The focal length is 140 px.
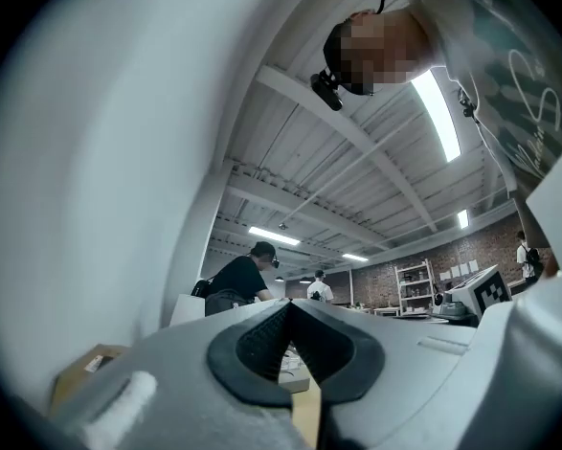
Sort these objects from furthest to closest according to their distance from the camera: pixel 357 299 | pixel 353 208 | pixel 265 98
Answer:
1. pixel 357 299
2. pixel 353 208
3. pixel 265 98

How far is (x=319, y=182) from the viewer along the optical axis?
2443mm

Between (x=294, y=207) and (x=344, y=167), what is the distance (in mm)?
1101

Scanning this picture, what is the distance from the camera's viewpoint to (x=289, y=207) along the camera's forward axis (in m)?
2.592

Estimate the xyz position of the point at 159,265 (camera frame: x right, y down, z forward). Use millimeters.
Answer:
(-877, 284, 848)

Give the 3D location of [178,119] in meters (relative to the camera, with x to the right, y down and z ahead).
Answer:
(-0.472, -0.489, 0.505)

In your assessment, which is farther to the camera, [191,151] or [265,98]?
[265,98]

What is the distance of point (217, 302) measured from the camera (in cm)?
67.7

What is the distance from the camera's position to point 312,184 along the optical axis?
2493 mm

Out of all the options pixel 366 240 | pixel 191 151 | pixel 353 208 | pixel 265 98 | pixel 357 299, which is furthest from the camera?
pixel 357 299

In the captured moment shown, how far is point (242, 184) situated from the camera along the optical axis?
2319mm

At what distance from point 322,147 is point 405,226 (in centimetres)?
345.0

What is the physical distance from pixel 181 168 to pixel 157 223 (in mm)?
380

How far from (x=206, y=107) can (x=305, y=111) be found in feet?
3.887

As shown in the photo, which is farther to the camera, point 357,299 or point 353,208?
point 357,299

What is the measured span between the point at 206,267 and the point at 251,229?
124.17 inches

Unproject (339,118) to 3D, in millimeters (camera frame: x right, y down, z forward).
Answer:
(556, -1046, 1170)

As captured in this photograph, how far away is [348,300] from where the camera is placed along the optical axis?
15.773ft

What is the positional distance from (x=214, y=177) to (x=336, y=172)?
6.063 feet

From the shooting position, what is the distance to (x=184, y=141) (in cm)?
68.2

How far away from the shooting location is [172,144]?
570 millimetres

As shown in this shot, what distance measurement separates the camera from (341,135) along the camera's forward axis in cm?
163.3

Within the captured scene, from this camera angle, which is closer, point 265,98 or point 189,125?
point 189,125
